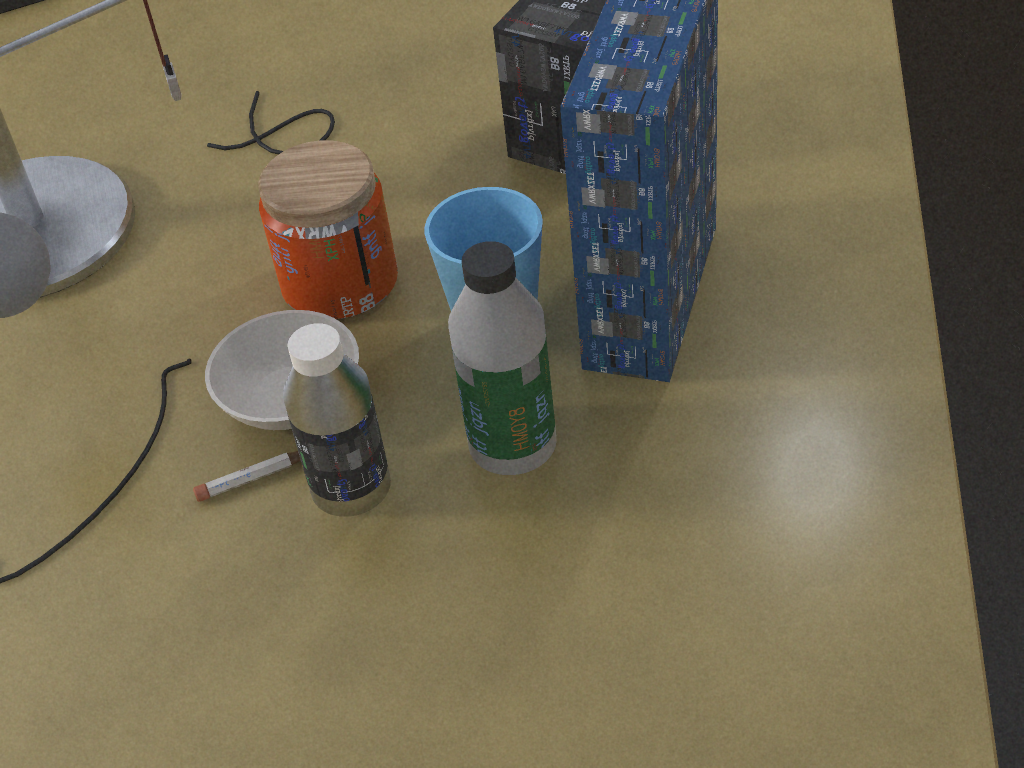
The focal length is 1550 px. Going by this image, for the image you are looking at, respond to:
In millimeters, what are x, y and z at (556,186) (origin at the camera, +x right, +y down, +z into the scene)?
(33, -148, 1160)

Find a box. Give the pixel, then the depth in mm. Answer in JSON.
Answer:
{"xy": [641, 180], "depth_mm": 893}

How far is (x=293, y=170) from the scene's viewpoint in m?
1.039

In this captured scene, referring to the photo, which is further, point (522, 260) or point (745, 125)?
point (745, 125)

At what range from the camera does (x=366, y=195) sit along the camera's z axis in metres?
1.025

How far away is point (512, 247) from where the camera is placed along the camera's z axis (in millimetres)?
1044

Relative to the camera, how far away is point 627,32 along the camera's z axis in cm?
91.3

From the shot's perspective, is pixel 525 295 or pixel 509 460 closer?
pixel 525 295

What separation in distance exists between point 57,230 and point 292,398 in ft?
1.165

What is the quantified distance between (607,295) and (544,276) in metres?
0.131

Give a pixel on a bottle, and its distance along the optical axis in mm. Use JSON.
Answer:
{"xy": [502, 364], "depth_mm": 897}

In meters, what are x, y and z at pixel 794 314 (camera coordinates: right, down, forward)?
(0.191, -0.047, 1.044)

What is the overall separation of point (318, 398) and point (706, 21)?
33.0 cm

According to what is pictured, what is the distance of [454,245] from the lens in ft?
3.399

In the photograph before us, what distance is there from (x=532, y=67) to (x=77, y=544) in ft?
1.504

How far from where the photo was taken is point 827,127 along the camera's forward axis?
1.179 meters

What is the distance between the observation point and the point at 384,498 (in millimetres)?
966

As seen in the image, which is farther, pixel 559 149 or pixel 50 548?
pixel 559 149

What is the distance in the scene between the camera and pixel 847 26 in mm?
1267
